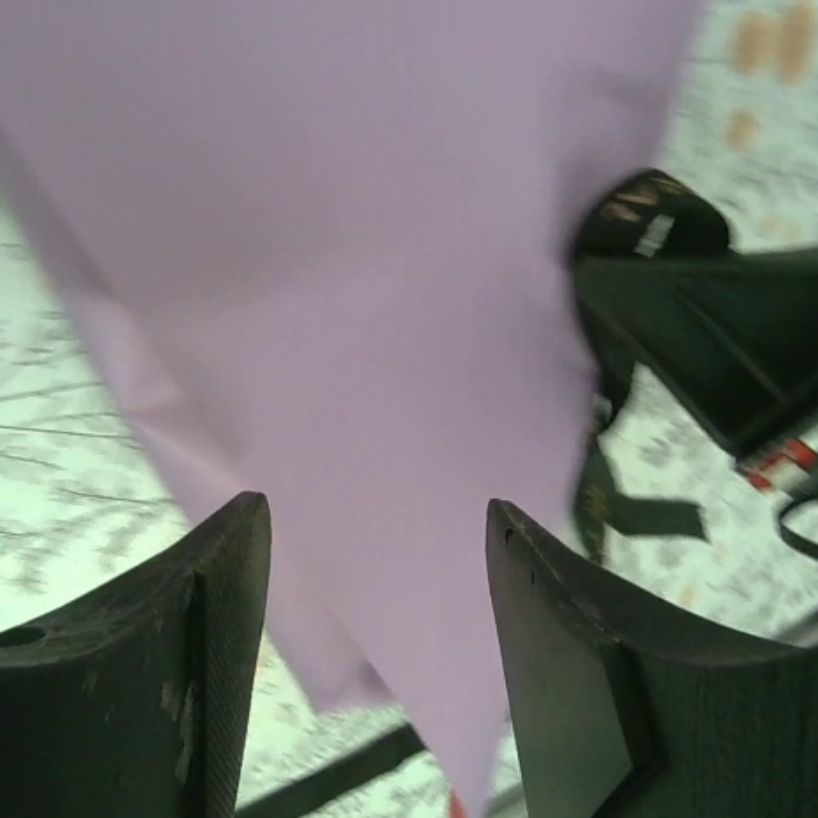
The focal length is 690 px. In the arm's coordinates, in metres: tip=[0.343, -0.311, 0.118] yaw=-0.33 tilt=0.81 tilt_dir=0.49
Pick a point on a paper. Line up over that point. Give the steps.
Paper: at (344, 264)
Going straight down, the gripper lands at: (199, 402)
Gap right in the image ≈ 0.053 m
Gap up in the image ≈ 0.043 m
Image right, in the arm's axes = (cos(yaw), sin(yaw)) = (cos(-0.33), sin(-0.33)) = (0.946, -0.324)
Image up, in the arm's axes = (-sin(yaw), cos(yaw)) = (0.324, 0.946)
Move = gap right × image right + gap up × image up = 0.053 × (0.946, -0.324) + 0.043 × (0.324, 0.946) = (0.064, 0.024) m
Goal = tip + move = (0.343, -0.311) + (0.064, 0.024) = (0.407, -0.287) m
Distance to move = √(0.064² + 0.024²) = 0.068 m
Lined up already (within 0.02 m)? 0.068 ≥ 0.02, so no
